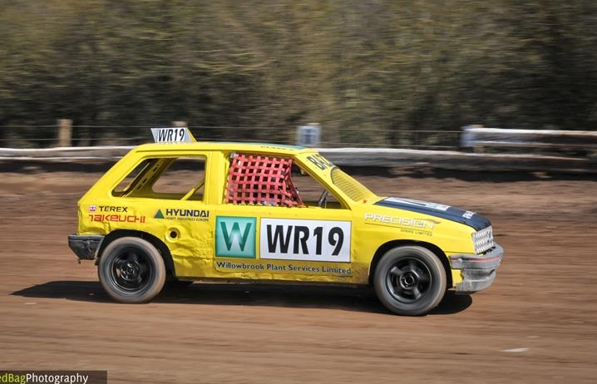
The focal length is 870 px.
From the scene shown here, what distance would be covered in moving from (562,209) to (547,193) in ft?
2.63

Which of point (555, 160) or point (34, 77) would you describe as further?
point (34, 77)

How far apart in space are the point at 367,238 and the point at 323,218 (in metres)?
0.45

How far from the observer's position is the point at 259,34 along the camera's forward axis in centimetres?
1945

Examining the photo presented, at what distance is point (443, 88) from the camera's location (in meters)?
18.9

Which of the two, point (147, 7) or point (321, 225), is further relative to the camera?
point (147, 7)

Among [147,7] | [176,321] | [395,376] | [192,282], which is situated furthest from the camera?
[147,7]

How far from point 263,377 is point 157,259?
2549 millimetres

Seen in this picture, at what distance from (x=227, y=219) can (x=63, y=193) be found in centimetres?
870

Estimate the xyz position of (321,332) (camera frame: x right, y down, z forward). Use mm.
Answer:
(201, 1232, 7627)

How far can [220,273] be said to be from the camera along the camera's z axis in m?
8.44

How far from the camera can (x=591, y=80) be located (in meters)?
17.7

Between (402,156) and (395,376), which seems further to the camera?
(402,156)

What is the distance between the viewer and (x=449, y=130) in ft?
61.8

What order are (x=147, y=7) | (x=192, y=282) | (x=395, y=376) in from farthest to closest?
1. (x=147, y=7)
2. (x=192, y=282)
3. (x=395, y=376)

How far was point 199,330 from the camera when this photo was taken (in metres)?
7.69

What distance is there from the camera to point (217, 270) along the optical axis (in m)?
8.43

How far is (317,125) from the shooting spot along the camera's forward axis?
1703 centimetres

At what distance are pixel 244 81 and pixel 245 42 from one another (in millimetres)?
873

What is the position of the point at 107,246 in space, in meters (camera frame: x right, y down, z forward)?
(-1.91, 0.55, 8.66)

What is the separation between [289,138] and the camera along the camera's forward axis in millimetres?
19162

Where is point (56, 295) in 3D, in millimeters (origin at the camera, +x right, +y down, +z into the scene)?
(-2561, 1098, 9153)

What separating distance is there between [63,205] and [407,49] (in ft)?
27.8
